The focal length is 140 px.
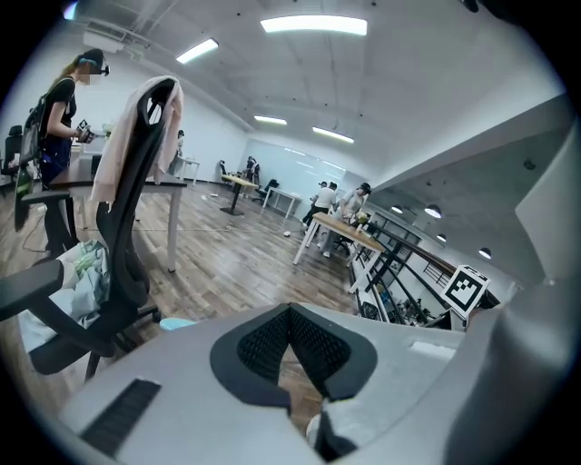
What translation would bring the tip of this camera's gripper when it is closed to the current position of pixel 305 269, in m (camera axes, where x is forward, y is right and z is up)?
(1.828, 0.213, -0.470)

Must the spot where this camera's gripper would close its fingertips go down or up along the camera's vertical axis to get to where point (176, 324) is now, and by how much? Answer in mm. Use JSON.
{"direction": "down", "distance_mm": 100}

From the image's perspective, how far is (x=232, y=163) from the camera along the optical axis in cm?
541.9

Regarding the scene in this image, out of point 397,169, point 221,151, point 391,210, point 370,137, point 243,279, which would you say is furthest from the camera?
point 391,210

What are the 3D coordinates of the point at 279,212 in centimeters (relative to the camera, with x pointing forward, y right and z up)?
(482.1, -39.1, 74.9)

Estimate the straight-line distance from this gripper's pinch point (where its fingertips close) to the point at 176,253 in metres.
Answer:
1.567

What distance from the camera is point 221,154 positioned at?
476.5 centimetres

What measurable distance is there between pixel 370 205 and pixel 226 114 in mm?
7579

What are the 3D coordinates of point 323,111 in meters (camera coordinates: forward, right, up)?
(3.422, 1.053, 3.844)

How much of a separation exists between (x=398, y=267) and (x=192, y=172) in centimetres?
1044.6

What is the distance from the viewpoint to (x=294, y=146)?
186.06 inches

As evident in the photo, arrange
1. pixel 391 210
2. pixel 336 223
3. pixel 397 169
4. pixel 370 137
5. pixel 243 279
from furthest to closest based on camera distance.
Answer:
pixel 391 210 → pixel 370 137 → pixel 397 169 → pixel 336 223 → pixel 243 279

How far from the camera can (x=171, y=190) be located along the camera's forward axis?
69.8cm

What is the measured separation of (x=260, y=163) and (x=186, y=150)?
2880 mm

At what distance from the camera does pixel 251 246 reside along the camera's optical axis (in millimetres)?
1933

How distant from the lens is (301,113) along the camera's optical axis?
153.48 inches

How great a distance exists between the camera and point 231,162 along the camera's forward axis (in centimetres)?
535.9

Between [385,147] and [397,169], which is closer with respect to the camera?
[397,169]

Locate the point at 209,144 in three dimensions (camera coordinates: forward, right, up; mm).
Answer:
(4087, -2955, 3233)

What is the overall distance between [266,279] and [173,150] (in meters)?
1.334

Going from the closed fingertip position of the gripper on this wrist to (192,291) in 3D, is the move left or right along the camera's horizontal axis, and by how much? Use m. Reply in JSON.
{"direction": "left", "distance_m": 0.780}

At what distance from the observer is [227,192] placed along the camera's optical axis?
4584mm

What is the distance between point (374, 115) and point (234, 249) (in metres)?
4.542

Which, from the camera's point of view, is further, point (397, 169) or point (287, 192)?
point (287, 192)

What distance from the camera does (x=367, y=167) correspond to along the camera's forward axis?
4.032 meters

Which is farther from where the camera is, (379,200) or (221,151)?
(379,200)

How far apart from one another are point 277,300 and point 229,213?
2.176 m
